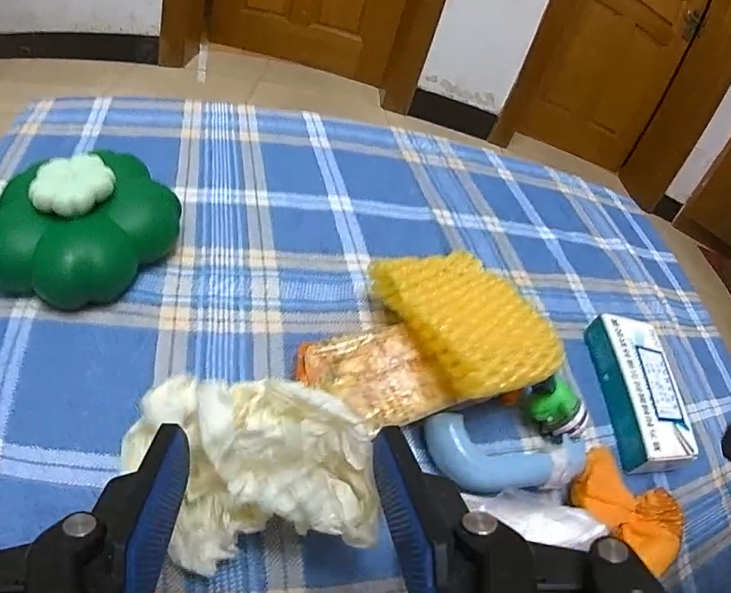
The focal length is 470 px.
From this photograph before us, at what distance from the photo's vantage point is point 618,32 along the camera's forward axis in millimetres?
1569

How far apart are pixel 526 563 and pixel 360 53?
1938 mm

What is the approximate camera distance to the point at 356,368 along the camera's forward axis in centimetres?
16.6

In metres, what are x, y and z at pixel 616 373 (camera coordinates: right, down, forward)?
(0.133, 0.038, 0.215)

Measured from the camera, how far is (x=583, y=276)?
29.0cm

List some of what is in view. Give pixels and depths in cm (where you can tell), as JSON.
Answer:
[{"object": "green flower-shaped container", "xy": [81, 241], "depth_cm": 15.5}, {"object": "crumpled cream tissue", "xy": [262, 460], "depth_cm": 11.8}, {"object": "yellow foam net", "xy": [466, 316]}, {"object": "blue plaid cloth", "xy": [262, 181], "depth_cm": 25.1}, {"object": "orange wrapper", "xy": [383, 377], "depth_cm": 16.5}, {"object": "green-capped bottle", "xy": [557, 407], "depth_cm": 18.1}]

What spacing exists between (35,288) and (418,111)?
1721mm

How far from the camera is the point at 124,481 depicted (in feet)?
0.265

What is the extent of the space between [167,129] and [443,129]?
5.239 feet

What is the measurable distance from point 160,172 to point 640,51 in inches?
88.06

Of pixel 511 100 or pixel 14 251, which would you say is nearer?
pixel 14 251

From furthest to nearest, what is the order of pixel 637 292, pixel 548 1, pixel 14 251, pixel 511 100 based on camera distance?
pixel 511 100 → pixel 548 1 → pixel 637 292 → pixel 14 251

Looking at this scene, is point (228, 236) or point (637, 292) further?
point (637, 292)

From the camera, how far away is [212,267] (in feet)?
0.652

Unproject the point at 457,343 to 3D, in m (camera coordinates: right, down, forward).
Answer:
(0.031, 0.016, 0.154)

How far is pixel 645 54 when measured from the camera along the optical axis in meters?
1.634

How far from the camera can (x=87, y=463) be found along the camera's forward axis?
4.97 inches

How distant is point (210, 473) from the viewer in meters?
0.118
